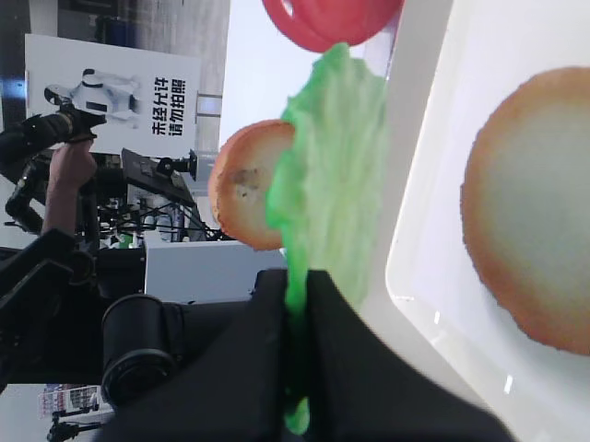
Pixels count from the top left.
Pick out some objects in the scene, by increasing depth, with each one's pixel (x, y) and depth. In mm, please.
- bread bun: [525, 191], 170 mm
- white tray: [542, 393], 187 mm
- bread bun: [240, 180], 293 mm
- white sign: [147, 99], 2366 mm

